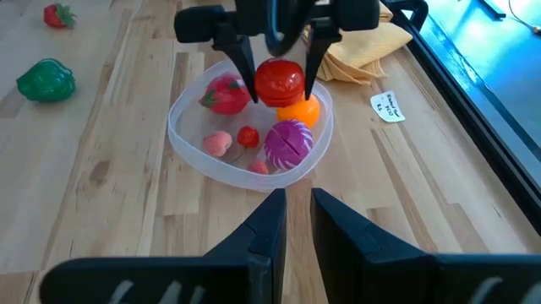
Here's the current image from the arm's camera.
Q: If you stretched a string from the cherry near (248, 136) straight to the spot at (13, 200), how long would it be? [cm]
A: Roughly 25.0 cm.
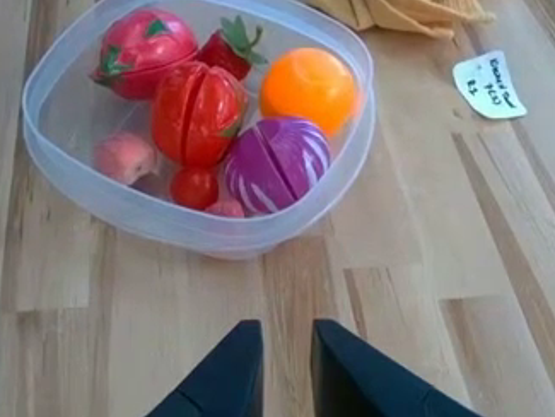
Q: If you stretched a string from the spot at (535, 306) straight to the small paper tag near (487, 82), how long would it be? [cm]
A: Roughly 17.1 cm.
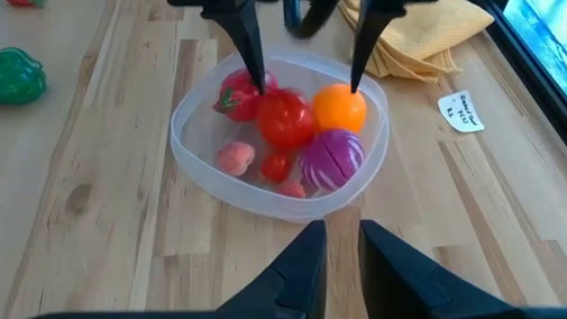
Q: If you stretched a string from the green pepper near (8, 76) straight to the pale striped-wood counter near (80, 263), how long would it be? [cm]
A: Roughly 20.3 cm.
